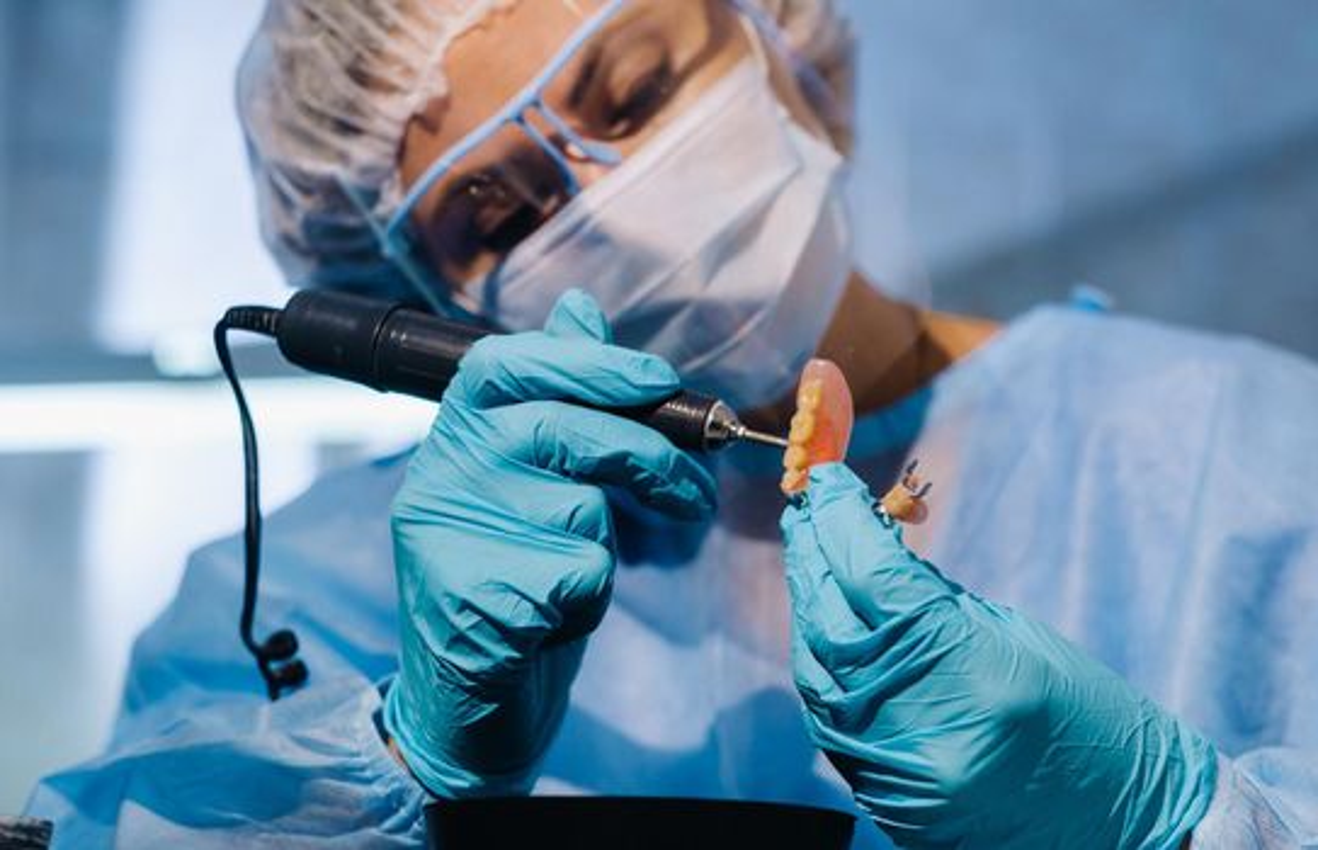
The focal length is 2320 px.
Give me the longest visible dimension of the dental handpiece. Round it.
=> 18 cm
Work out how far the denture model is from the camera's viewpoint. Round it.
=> 69 cm
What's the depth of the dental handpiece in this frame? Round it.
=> 76 cm
